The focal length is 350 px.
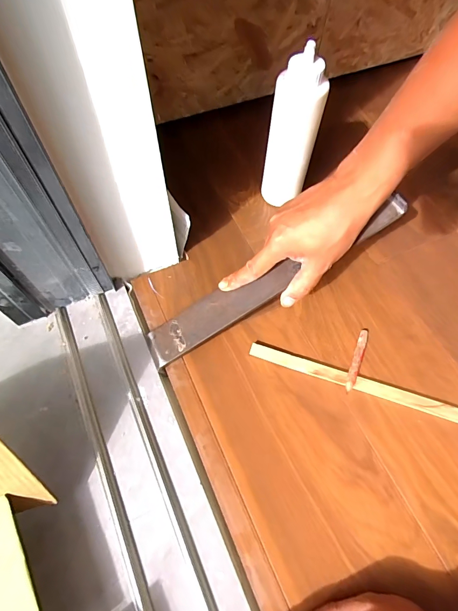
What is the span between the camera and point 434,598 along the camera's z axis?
0.327 metres

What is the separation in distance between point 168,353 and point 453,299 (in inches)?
15.38

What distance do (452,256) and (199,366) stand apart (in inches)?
15.77

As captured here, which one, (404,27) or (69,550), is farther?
(404,27)

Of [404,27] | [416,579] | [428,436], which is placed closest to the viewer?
[416,579]

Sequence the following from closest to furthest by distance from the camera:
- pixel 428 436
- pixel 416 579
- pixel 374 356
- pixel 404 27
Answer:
pixel 416 579 → pixel 428 436 → pixel 374 356 → pixel 404 27

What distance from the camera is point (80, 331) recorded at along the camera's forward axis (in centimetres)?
44.0

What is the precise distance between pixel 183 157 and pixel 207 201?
3.57 inches

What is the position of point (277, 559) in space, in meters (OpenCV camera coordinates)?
(0.047, 0.248, 0.342)

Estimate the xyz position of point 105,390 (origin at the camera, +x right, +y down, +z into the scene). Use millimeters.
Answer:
(-144, 100, 409)

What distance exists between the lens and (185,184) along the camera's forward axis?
21.35 inches

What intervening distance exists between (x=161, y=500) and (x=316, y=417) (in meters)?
0.190

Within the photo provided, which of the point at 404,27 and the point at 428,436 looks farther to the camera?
the point at 404,27

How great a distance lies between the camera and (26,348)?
426 millimetres

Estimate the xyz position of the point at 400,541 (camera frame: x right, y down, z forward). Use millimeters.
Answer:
(171, 236, 349)

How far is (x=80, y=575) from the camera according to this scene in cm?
33.3

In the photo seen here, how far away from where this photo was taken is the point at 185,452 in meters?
0.383

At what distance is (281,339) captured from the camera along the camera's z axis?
448 mm

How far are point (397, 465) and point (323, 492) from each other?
0.287ft

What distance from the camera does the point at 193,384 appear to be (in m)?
0.416

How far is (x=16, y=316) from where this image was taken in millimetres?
422

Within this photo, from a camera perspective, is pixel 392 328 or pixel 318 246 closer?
pixel 318 246

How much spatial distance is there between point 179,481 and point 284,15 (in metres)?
0.675
